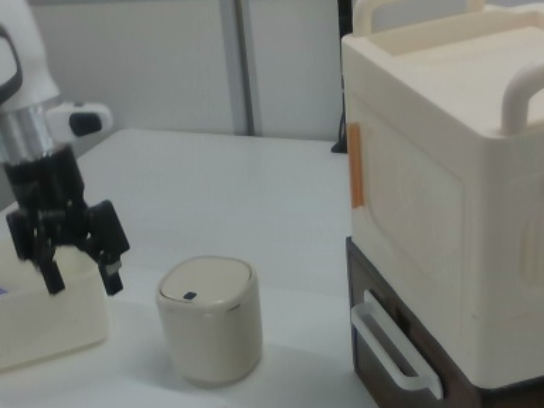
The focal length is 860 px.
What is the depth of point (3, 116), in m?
0.85
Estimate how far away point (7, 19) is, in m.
0.82
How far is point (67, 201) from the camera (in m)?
0.91
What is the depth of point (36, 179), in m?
0.88
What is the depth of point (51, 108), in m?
0.86
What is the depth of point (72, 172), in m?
0.90
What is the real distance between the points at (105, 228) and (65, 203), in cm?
5.3
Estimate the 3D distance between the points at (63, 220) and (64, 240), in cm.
2.5
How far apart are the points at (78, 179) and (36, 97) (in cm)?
9.7
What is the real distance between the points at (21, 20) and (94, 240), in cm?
23.0
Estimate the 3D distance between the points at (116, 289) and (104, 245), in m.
0.06
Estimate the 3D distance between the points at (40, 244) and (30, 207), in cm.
6.2
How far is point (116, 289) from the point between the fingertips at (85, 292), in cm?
5.6
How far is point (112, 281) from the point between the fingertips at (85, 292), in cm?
5.7
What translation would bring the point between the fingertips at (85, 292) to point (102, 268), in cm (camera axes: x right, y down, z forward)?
2.6, -2.4, -5.0
